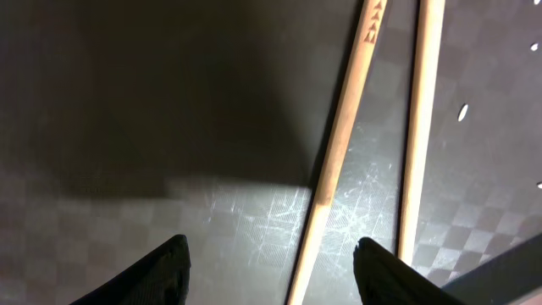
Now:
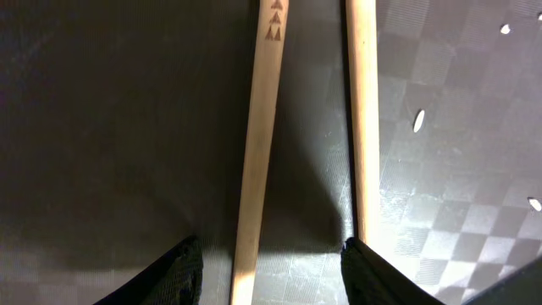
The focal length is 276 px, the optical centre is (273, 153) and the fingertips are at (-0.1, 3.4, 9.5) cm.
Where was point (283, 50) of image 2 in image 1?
[373, 51]
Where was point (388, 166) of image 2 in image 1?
[434, 147]
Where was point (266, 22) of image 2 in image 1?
[366, 29]
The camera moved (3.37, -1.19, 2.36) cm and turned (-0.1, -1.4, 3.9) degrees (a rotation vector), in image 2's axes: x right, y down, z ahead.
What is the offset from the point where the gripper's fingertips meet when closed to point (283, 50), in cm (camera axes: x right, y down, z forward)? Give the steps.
Same point in image 1: (373, 51)
Lens distortion: small
With the camera's turn undone = (373, 51) rotated by (0.1, 1.4, -3.9) degrees = (373, 43)
Shift in x = 373 - 283 = 90 px
Pixels from centre = 373 - 273 = 100 px
Depth = (focal length · move right - pixels from centre · move ahead) / shift = (276 · 3.37 - 100 · 2.36) / 90 = (930.12 - 236) / 90 = 694.12 / 90 = 7.7 cm
Right of the camera = (x - centre x) · depth / focal length = (283 - 273) · 7.7 / 276 = 0.3 cm
Down from the camera = (y - centre y) · depth / focal length = (50 - 153) · 7.7 / 276 = -2.9 cm
Offset = (right, down, depth) - fingertips = (0.3, -2.9, 7.7) - (-0.1, 3.4, 9.5) = (0.4, -6.3, -1.8) cm
Between the fingers? no
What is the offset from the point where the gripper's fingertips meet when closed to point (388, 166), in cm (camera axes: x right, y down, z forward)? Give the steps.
Same point in image 1: (434, 147)
Lens distortion: small
With the camera's turn undone = (434, 147) rotated by (0.1, 1.4, -3.9) degrees = (442, 135)
Shift in x = 442 - 388 = 54 px
Pixels from centre = 442 - 273 = 169 px
Depth = (focal length · move right - pixels from centre · move ahead) / shift = (276 · 3.37 - 169 · 2.36) / 54 = (930.12 - 398.84) / 54 = 531.28 / 54 = 9.8 cm
Right of the camera = (x - centre x) · depth / focal length = (388 - 273) · 9.8 / 276 = 4.1 cm
Down from the camera = (y - centre y) · depth / focal length = (166 - 153) · 9.8 / 276 = 0.5 cm
Offset = (right, down, depth) - fingertips = (4.1, 0.5, 9.8) - (-0.1, 3.4, 9.5) = (4.2, -2.9, 0.3) cm
Between the fingers? no
